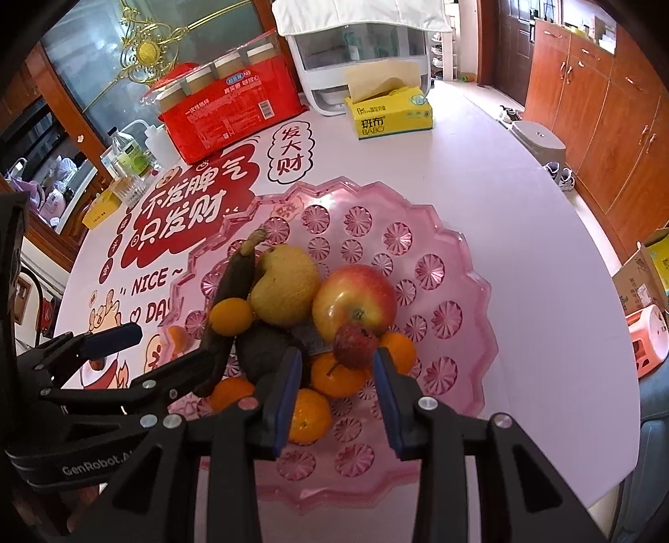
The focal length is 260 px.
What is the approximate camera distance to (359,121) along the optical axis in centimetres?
35.5

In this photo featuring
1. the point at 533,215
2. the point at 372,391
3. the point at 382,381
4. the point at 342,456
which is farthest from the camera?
the point at 533,215

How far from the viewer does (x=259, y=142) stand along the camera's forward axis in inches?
18.26

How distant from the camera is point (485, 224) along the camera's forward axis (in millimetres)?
264

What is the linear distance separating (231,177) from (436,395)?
443mm

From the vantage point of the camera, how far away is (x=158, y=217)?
16.57 inches

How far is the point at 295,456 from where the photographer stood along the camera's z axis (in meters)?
0.152

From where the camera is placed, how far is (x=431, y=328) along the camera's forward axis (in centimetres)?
18.7

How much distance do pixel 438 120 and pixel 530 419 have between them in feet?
1.565

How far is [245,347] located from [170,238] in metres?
0.300

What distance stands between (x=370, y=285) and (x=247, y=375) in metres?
0.119

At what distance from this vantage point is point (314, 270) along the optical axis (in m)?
0.212

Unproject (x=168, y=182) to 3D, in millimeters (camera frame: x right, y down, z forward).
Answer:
(-390, -216, 491)

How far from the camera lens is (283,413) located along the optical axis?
3.05 inches

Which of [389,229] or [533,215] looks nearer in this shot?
[389,229]

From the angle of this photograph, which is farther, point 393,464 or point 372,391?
point 372,391

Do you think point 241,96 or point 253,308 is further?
point 241,96

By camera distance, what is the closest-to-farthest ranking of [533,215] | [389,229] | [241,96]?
1. [389,229]
2. [533,215]
3. [241,96]

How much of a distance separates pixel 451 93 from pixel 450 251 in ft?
1.702

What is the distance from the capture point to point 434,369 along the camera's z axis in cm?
16.5

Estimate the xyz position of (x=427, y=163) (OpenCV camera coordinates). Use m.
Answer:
(0.133, -0.158, 0.332)

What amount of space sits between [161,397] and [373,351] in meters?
0.122

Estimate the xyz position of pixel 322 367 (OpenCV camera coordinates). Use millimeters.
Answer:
(-9, 70, 177)
